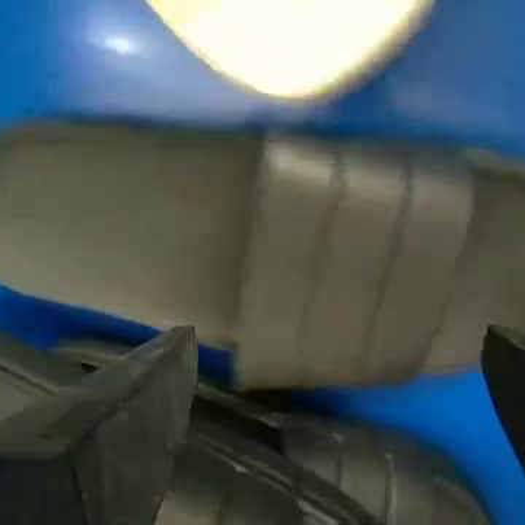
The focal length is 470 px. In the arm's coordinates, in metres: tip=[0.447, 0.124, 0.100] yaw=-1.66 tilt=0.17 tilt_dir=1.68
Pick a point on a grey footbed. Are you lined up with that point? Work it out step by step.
Grey footbed: at (394, 471)
Going straight down, the gripper lands at: (363, 221)
Offset right in the picture ≈ 0.020 m
Offset up in the picture ≈ -0.105 m
Picture right, in the arm's axes = (cos(yaw), sin(yaw)) = (cos(-1.66), sin(-1.66)) = (-0.089, -0.996)
Picture up, in the arm's axes = (-sin(yaw), cos(yaw)) = (0.996, -0.089)
Move = offset right × picture right + offset up × picture up = 0.020 × (-0.089, -0.996) + (-0.105) × (0.996, -0.089) = (-0.106, -0.011) m
Target = tip + move = (0.447, 0.124) + (-0.106, -0.011) = (0.341, 0.113) m
Length of the move = √((-0.106)² + (-0.011)²) = 0.107 m
Lined up (within 0.02 m)? 0.107 ≥ 0.02, so no
